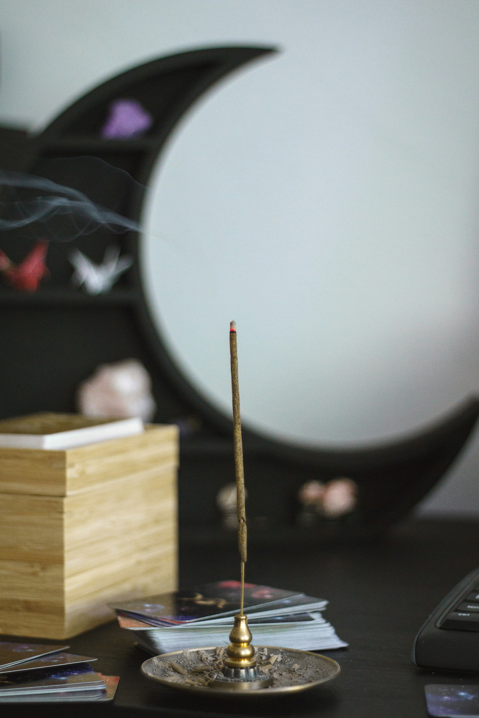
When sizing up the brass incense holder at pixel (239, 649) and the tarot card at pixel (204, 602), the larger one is the brass incense holder.
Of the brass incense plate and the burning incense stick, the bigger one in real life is the burning incense stick.
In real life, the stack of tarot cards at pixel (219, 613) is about 13 centimetres long.
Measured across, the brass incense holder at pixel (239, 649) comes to 10 centimetres.
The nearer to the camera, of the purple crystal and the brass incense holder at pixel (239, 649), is the brass incense holder.
